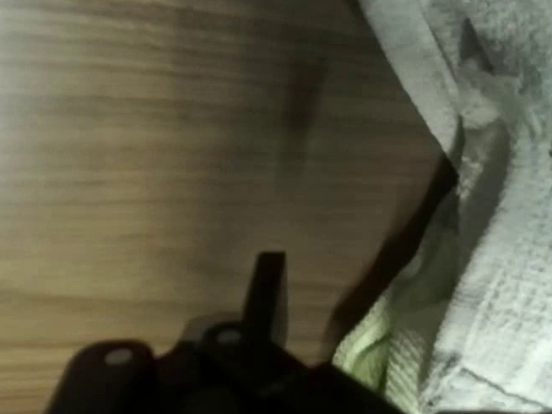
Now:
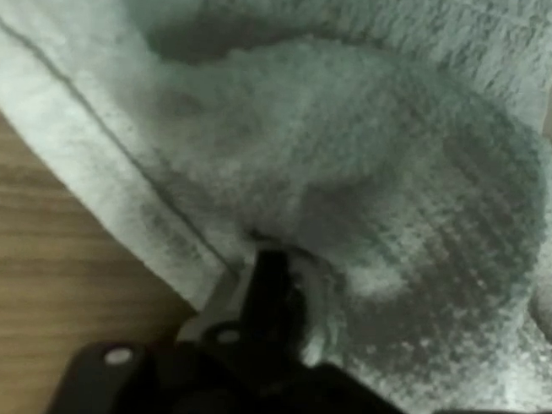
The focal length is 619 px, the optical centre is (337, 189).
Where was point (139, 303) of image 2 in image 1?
[418, 154]
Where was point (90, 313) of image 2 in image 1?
[384, 160]
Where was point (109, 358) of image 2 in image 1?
on the gripper
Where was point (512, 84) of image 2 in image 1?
out of view
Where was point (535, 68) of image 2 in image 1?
out of view
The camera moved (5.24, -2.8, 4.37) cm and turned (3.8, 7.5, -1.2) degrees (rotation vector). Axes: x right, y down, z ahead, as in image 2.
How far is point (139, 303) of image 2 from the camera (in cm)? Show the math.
Same point in image 1: (418, 154)
Lens distortion: small
Without the rotation = (418, 154) rotated by (-3.8, -7.5, 1.2) degrees = (337, 196)
Parallax in x = 337 - 139 = 198 px
Pixels from centre = 337 - 337 = 0 px
Depth = (focal length * move right - pixels from centre * move ahead) / parallax = (619 * 5.24 - 0 * 4.37) / 198 = (3243.56 - 0) / 198 = 3243.56 / 198 = 16.4 cm
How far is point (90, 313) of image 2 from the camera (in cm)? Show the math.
Same point in image 1: (384, 160)
Lens distortion: small
Without the rotation = (384, 160) rotated by (-3.8, -7.5, 1.2) degrees = (303, 201)
Parallax in x = 303 - 90 = 213 px
Pixels from centre = 303 - 337 = -34 px
Depth = (focal length * move right - pixels from centre * move ahead) / parallax = (619 * 5.24 - (-34) * 4.37) / 213 = (3243.56 - (-148.58)) / 213 = 3392.14 / 213 = 15.9 cm
